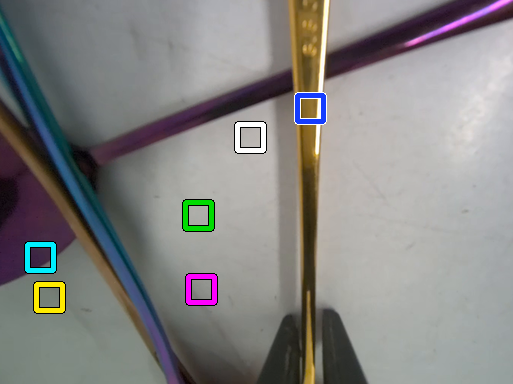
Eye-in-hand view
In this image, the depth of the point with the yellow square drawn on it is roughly 10.1 centimeters.
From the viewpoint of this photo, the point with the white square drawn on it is 6.4 centimeters away.
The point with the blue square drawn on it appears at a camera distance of 5.6 centimeters.
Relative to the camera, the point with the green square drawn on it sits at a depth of 7.6 centimeters.
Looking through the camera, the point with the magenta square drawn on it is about 9.0 centimeters away.
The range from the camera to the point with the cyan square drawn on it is 8.4 centimeters.
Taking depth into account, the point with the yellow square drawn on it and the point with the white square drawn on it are 8.8 centimeters apart.
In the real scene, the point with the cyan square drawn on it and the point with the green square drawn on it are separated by 4.5 centimeters, point to point.
